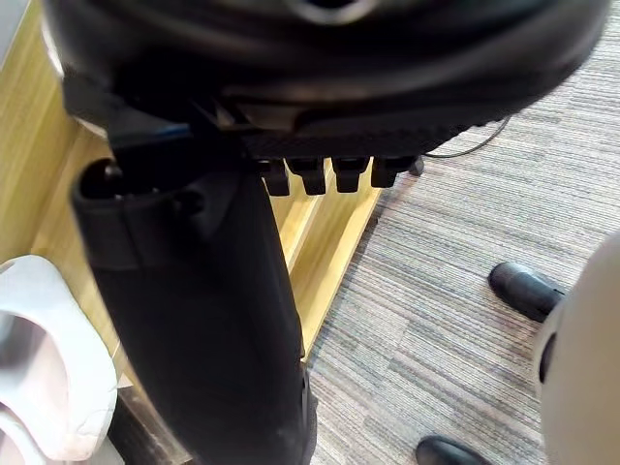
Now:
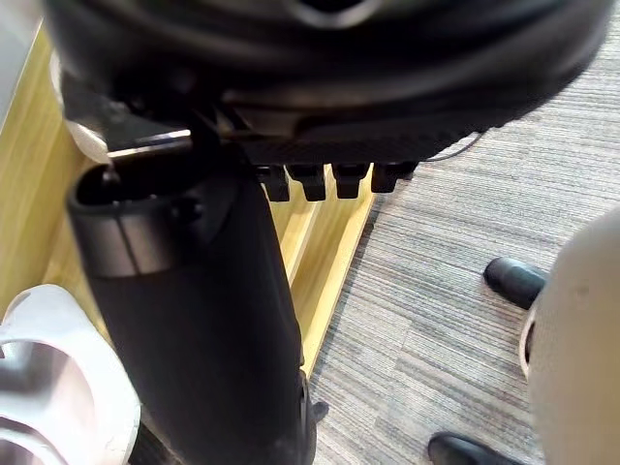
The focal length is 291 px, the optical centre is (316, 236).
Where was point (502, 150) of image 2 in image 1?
[517, 151]
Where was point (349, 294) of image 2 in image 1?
[347, 289]
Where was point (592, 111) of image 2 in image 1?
[613, 116]
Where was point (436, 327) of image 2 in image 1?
[434, 329]
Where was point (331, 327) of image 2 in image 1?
[327, 322]
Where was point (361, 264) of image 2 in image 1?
[362, 260]
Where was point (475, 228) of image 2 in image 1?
[482, 230]
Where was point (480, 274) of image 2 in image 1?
[484, 278]
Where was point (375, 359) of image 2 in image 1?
[369, 357]
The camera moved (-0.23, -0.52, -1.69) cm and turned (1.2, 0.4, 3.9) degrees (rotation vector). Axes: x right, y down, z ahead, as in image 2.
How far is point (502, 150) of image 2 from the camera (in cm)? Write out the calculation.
Same point in image 1: (517, 151)
Lens distortion: small
With the camera's turn undone = (517, 151) rotated by (-1.2, -0.4, -3.9) degrees = (507, 145)
Shift in x = 507 − 502 = 5 px, too small to triangulate
Depth by eye ≈ 55.0 cm
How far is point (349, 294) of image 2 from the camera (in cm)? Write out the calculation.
Same point in image 1: (347, 289)
Lens distortion: small
With the camera's turn undone = (347, 289) rotated by (-1.2, -0.4, -3.9) degrees = (349, 293)
Shift in y = 293 − 294 = -1 px, too small to triangulate
Depth by eye ≈ 63.2 cm
